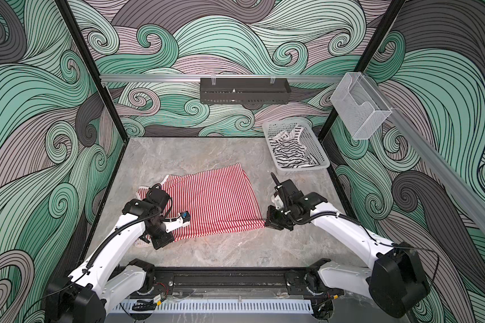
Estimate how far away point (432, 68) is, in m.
0.638
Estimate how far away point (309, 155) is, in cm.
109.5
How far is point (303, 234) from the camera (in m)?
0.871
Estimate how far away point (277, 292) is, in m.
0.734
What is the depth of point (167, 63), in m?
0.933
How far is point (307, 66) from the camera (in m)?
0.945
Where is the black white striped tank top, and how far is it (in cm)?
(289, 151), 113.3 cm
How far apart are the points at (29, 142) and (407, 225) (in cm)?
128.5
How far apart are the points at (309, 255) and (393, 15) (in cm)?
96.1
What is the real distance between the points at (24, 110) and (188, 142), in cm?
73.4
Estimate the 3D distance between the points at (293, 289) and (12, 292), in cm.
86.8
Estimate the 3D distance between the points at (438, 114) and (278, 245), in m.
0.681
